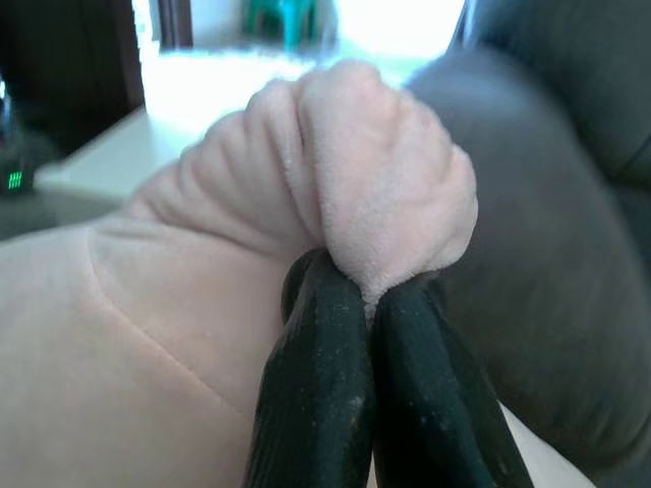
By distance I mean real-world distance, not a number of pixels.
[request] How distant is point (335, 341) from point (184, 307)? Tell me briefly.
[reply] Just about 6.0 centimetres.
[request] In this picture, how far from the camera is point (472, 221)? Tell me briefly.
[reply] The camera is 9.8 centimetres from point (472, 221).
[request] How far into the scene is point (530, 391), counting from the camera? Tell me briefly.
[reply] 22.2 centimetres from the camera.
